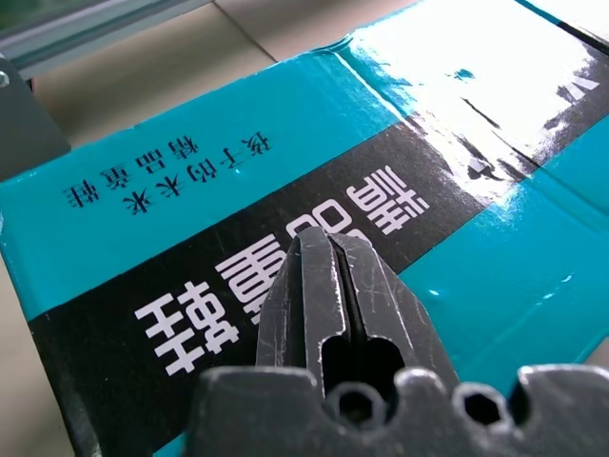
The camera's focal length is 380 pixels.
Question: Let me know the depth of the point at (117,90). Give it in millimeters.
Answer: About 236 mm

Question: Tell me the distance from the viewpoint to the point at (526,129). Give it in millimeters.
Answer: About 135 mm

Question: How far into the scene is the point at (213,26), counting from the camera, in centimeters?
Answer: About 27.2 cm

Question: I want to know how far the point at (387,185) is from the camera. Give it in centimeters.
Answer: About 12.0 cm

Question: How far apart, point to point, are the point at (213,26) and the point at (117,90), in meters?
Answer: About 0.088 m

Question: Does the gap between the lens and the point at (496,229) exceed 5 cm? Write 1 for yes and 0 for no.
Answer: 1

